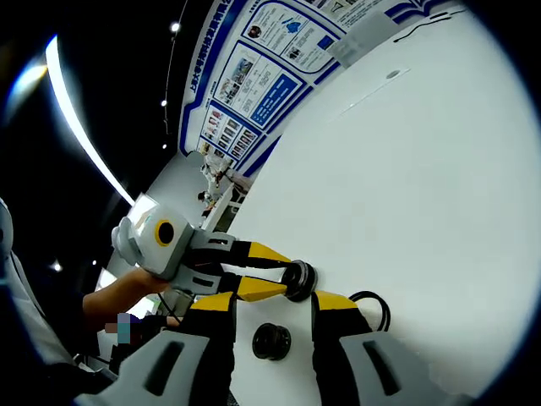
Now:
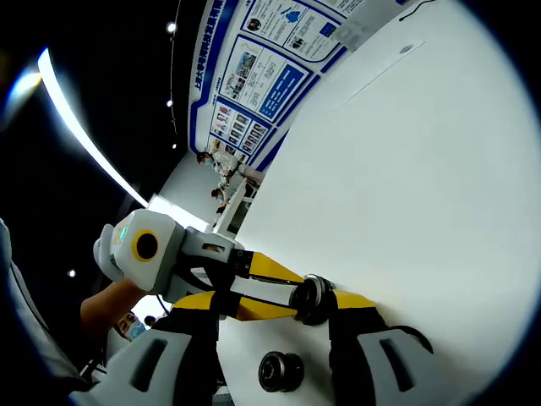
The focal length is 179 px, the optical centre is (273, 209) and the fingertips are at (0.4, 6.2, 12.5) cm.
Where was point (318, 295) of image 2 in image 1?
[301, 277]
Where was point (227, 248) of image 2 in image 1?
[230, 241]
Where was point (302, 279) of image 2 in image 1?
[290, 261]
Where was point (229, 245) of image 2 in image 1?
[231, 238]
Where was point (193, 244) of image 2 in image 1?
[201, 239]
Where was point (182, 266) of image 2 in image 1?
[188, 257]
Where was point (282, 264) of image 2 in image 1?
[275, 250]
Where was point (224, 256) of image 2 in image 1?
[227, 247]
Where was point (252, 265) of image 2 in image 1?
[250, 251]
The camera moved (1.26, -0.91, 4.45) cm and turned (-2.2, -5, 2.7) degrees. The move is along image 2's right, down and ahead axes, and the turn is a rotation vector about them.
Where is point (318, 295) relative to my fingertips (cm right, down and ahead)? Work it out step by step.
Match in image 1: (301, 277)
Lens distortion: too large to triangulate
Estimated depth ≈ 11.8 cm
Right of the camera ≈ 3.3 cm
Down from the camera ≈ 6.4 cm
Offset = (right, down, depth) − fingertips = (3.3, 6.4, 11.8) − (0.4, 6.2, 12.5) = (2.9, 0.2, -0.7) cm
Would closing now pinch that exact spot? maybe
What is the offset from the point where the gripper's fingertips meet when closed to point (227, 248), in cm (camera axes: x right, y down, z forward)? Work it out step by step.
Match in image 1: (230, 241)
Lens distortion: small
Without the rotation = (230, 241) rotated by (2.2, 5, -2.7) degrees = (248, 235)
Shift in x = 248 − 227 = 21 px
Pixels from centre = 248 − 273 = -25 px
Depth = (focal length × move right − pixels from centre × move ahead) / shift = (179 × 1.26 − (-25) × 4.45) / 21 = (225.54 − (-111.25)) / 21 = 336.79 / 21 = 16.0 cm
Right of the camera ≈ -4.3 cm
Down from the camera ≈ 3.6 cm
Offset = (right, down, depth) − fingertips = (-4.3, 3.6, 16.0) − (0.4, 6.2, 12.5) = (-4.7, -2.6, 3.5) cm
Would closing now pinch that exact spot? no
